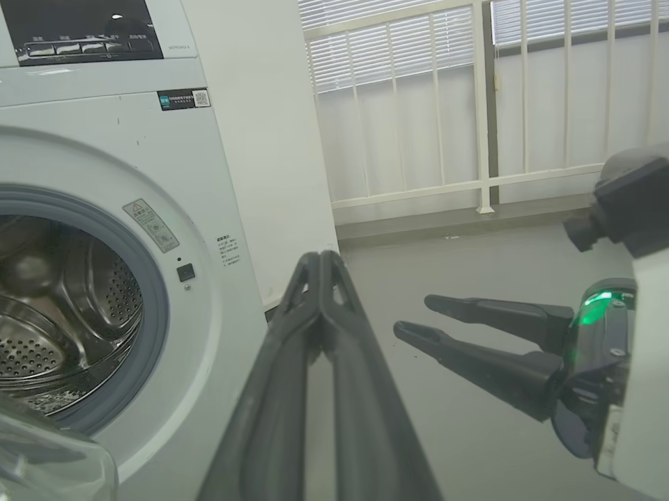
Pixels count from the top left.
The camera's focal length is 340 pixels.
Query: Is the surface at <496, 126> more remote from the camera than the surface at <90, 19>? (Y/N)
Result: Y
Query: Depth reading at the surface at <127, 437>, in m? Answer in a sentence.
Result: Measured from the camera, the surface at <127, 437> is 0.47 m away.
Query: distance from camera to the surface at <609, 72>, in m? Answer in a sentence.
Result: Relative to the camera, the surface at <609, 72> sits at a depth of 1.56 m.
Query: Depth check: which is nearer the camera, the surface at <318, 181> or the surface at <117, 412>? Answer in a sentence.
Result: Comparing how far the surface at <318, 181> and the surface at <117, 412> are from the camera, the nearer is the surface at <117, 412>.
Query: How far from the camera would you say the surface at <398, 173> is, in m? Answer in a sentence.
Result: Relative to the camera, the surface at <398, 173> sits at a depth of 1.88 m.
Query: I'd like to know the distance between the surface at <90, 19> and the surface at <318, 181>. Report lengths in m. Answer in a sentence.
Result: As the crow flies, the surface at <90, 19> to the surface at <318, 181> is 0.98 m.
